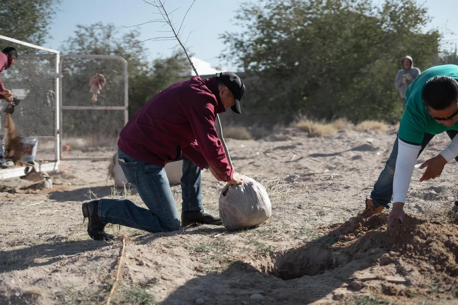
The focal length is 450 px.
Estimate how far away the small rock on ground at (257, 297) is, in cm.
280.9
